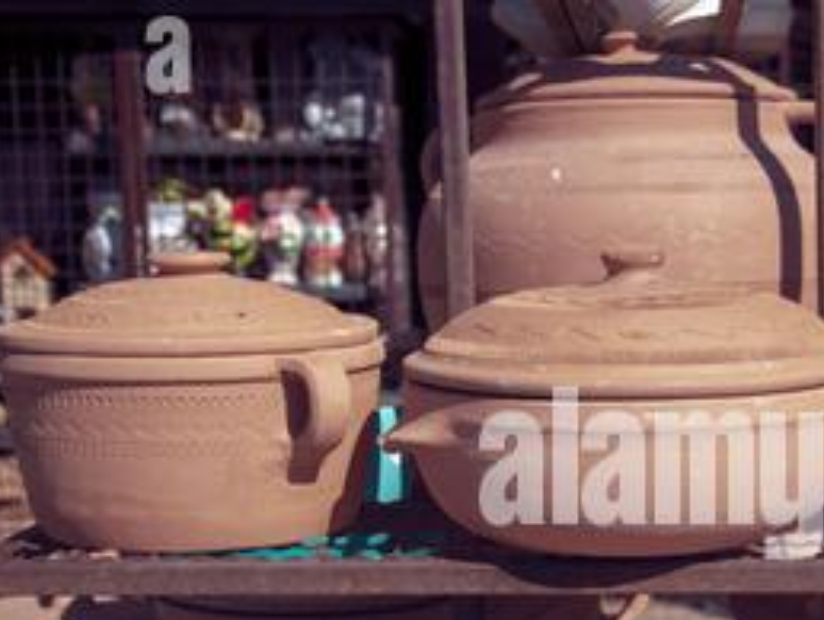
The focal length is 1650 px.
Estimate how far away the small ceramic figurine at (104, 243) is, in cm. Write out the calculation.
Edges: (102, 193), (102, 282)
Actual span ≈ 29.5 cm
Span in the image = 282 - 193 = 89 px
Depth = focal length · actual span / span in the image = 1650 · 29.5 / 89 = 546.9 cm
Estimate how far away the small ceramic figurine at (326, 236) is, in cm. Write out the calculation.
Edges: (326, 196), (321, 289)
Actual span ≈ 31.4 cm
Span in the image = √((326 - 321)² + (289 - 196)²) = 93 px
Depth = focal length · actual span / span in the image = 1650 · 31.4 / 93 = 557.1 cm
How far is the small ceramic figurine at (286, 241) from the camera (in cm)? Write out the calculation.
Edges: (286, 187), (286, 285)
Actual span ≈ 33.2 cm
Span in the image = 285 - 187 = 98 px
Depth = focal length · actual span / span in the image = 1650 · 33.2 / 98 = 559.0 cm
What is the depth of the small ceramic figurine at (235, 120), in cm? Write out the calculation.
Edges: (211, 119), (264, 119)
Actual span ≈ 18.1 cm
Span in the image = 264 - 211 = 53 px
Depth = focal length · actual span / span in the image = 1650 · 18.1 / 53 = 563.5 cm
